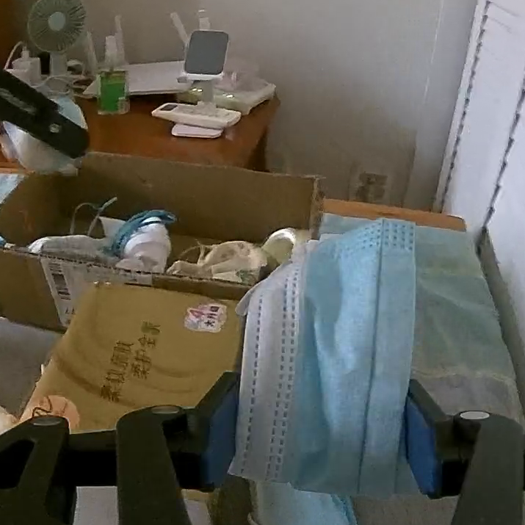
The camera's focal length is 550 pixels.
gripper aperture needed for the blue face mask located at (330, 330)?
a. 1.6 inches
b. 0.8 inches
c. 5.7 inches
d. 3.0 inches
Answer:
a. 1.6 inches
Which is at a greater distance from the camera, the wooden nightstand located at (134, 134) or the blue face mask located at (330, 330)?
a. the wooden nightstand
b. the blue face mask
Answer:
a. the wooden nightstand
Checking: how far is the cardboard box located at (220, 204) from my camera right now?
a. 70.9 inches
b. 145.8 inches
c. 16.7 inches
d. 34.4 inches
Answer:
c. 16.7 inches
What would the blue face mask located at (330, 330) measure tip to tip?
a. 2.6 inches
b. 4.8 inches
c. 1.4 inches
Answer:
a. 2.6 inches
